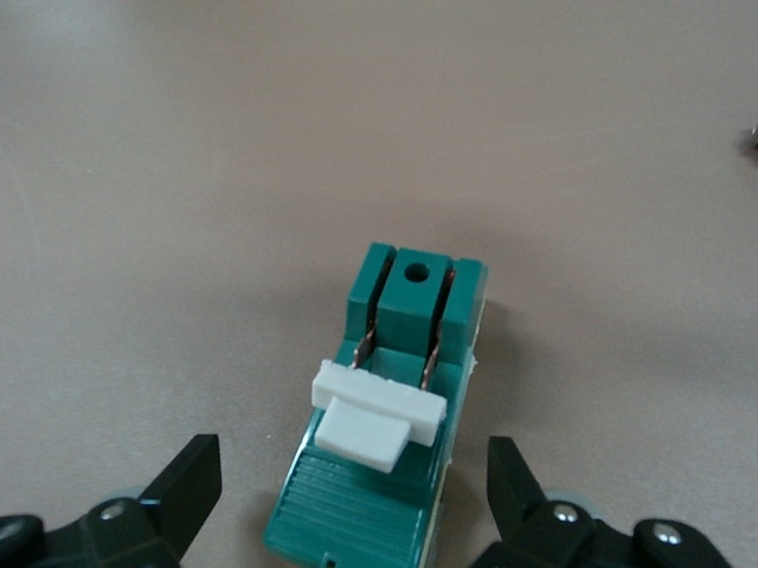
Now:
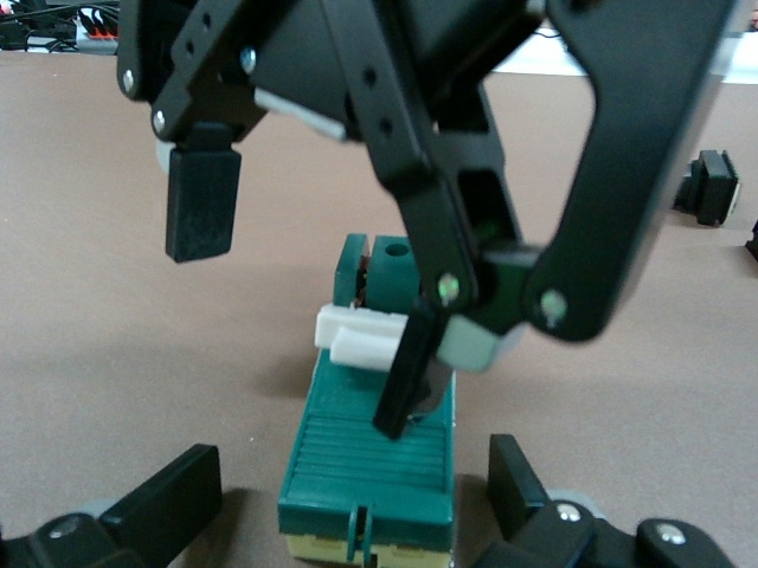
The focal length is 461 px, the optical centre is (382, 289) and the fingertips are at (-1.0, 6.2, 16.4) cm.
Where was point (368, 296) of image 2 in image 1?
[378, 332]
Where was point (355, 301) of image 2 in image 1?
[363, 340]
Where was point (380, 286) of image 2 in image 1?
[390, 324]
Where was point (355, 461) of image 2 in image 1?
[335, 511]
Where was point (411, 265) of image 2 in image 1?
[425, 299]
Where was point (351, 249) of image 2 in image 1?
[370, 264]
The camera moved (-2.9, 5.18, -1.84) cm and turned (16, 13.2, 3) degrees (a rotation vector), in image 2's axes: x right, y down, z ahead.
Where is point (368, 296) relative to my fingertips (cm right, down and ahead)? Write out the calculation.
Same point in image 1: (378, 332)
Lens distortion: small
Without the rotation = (378, 332) rotated by (-16, -13.2, -3) degrees = (271, 476)
Shift in y = 476 − 296 = 180 px
Pixels from centre = 476 − 289 = 187 px
Depth = (focal length × move down − pixels from centre × move ahead) ÷ shift = (461 × 5.18 − 187 × (-1.84)) ÷ 180 = (2387.98 − (-344.08)) ÷ 180 = 2732.06 ÷ 180 = 15.2 cm
Right of the camera = (x − centre x) × depth ÷ focal length = (368 − 382) × 15.2 ÷ 461 = -0.5 cm
Down from the camera = (y − centre y) × depth ÷ focal length = (296 − 289) × 15.2 ÷ 461 = 0.2 cm
Offset = (right, down, depth) − fingertips = (-0.5, 0.2, 15.2) − (-1.0, 6.2, 16.4) = (0.5, -6.0, -1.2) cm
Between the fingers? no
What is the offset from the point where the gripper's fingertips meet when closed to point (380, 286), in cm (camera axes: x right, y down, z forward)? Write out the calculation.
Same point in image 1: (390, 324)
Lens distortion: small
Without the rotation = (390, 324) rotated by (-16, -13.2, -3) degrees = (284, 465)
Shift in y = 465 − 286 = 179 px
Pixels from centre = 465 − 289 = 176 px
Depth = (focal length × move down − pixels from centre × move ahead) ÷ shift = (461 × 5.18 − 176 × (-1.84)) ÷ 179 = (2387.98 − (-323.84)) ÷ 179 = 2711.82 ÷ 179 = 15.1 cm
Right of the camera = (x − centre x) × depth ÷ focal length = (380 − 382) × 15.1 ÷ 461 = -0.1 cm
Down from the camera = (y − centre y) × depth ÷ focal length = (286 − 289) × 15.1 ÷ 461 = -0.1 cm
Offset = (right, down, depth) − fingertips = (-0.1, -0.1, 15.1) − (-1.0, 6.2, 16.4) = (0.9, -6.3, -1.3) cm
Between the fingers? no
